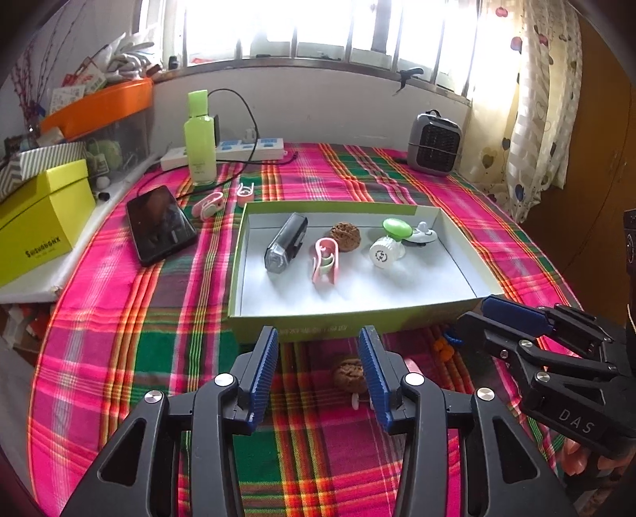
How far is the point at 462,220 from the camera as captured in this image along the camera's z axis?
34.2cm

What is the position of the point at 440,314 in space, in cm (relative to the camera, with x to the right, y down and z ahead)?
(10.1, 3.7, 18.1)

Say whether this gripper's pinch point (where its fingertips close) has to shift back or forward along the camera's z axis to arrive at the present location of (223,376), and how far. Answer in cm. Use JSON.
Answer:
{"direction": "back", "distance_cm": 5.3}

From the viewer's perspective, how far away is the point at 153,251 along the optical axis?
0.222m

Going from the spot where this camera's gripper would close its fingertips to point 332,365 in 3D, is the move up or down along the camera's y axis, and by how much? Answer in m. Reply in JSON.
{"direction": "down", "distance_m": 0.035}

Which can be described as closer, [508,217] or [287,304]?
[287,304]

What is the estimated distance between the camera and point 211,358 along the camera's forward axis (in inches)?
6.41

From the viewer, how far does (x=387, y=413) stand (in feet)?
0.219

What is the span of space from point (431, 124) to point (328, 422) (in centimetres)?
52.1

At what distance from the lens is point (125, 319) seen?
0.170m

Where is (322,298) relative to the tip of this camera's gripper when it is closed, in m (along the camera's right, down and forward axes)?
(0.004, -0.011, 0.080)

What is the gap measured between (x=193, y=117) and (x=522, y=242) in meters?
0.587

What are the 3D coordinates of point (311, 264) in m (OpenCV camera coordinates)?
(-0.006, -0.006, 0.237)

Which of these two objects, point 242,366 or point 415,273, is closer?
point 242,366

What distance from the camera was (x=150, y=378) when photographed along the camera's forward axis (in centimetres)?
14.1

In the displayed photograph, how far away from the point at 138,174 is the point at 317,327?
515 millimetres

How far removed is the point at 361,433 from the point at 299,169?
0.399m

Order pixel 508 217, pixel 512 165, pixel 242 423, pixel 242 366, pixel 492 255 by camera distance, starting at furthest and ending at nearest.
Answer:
pixel 512 165 > pixel 508 217 > pixel 492 255 > pixel 242 366 > pixel 242 423

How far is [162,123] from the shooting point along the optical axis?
1.511ft

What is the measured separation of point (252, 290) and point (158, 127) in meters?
0.595

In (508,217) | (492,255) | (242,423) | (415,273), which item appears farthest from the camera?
(508,217)

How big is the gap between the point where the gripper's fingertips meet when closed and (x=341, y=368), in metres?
0.036

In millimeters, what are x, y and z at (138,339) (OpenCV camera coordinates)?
(-152, 58, 161)

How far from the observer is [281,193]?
13.25 inches

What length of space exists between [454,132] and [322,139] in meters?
0.350

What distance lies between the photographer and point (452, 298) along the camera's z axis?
0.727 ft

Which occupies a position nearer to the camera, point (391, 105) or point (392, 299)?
point (392, 299)
